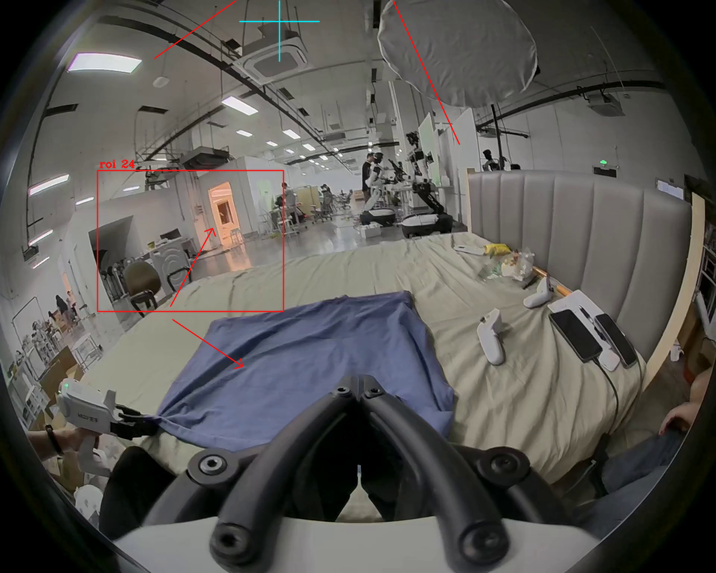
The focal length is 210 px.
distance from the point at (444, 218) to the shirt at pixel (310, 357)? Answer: 2713 millimeters
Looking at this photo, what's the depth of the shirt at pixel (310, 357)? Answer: 441 millimeters
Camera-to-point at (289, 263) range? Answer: 1138 millimeters
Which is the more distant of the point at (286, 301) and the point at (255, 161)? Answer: The point at (255, 161)
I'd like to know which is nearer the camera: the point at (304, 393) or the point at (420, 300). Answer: The point at (304, 393)
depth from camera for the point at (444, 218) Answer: 2591 millimeters
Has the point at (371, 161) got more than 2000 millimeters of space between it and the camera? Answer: Yes
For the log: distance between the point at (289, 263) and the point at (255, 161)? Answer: 7622 millimeters
